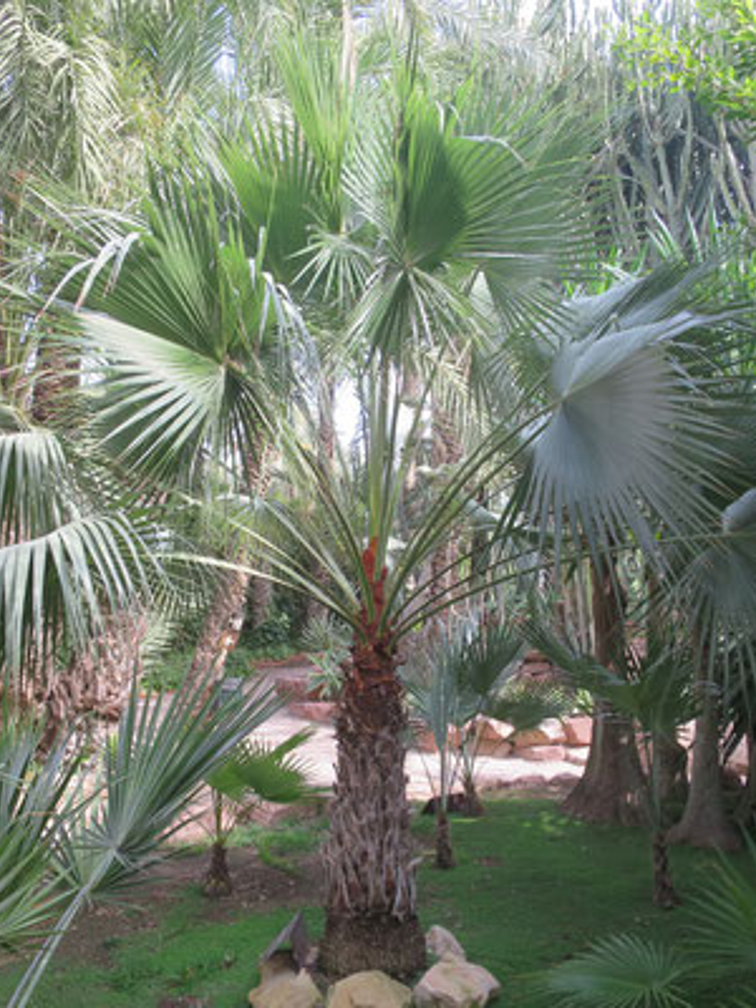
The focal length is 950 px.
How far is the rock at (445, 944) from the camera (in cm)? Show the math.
Edge pixels: (425, 949), (464, 949)
True span ~ 19.3 cm
Span in the image = 464 - 425 = 39 px
Depth = focal length * true span / span in the image = 950 * 19.3 / 39 = 470.1 cm
